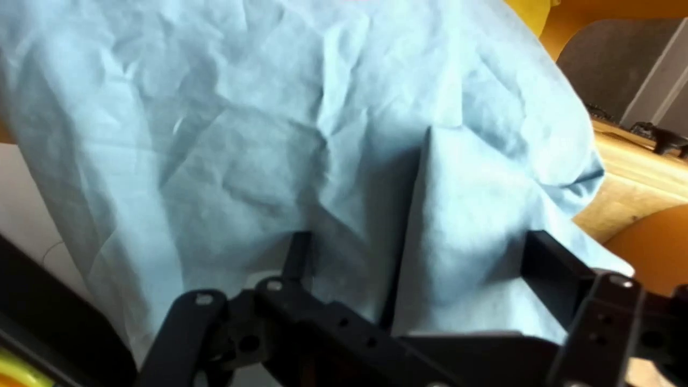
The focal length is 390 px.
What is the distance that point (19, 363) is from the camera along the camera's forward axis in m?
0.18

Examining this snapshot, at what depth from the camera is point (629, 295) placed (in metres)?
0.11

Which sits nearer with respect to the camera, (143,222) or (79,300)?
(143,222)

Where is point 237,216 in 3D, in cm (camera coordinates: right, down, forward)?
(-3.8, 0.7, 13.7)

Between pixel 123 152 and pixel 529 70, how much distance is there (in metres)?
0.16

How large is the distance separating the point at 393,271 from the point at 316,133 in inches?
2.24

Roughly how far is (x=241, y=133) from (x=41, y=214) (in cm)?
12.1

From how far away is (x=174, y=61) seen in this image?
12.4cm

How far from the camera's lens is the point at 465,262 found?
0.14 m

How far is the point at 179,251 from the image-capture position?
0.470ft

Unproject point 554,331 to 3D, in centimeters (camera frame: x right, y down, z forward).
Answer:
(8.3, 5.4, 15.8)

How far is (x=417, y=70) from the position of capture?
0.14m

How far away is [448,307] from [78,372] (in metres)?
0.17

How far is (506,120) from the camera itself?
156 mm

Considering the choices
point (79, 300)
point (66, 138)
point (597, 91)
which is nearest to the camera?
point (66, 138)

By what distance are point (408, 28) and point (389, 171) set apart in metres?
0.05

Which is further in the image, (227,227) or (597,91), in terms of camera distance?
(597,91)

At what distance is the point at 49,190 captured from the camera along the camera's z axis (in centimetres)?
13.6

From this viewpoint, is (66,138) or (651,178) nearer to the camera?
(66,138)

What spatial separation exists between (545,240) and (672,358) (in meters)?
0.05

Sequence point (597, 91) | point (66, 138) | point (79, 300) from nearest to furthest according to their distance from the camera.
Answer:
point (66, 138), point (79, 300), point (597, 91)

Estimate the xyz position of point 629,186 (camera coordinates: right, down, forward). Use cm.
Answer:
(14.4, -0.5, 20.1)

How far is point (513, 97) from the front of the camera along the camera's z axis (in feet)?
0.52
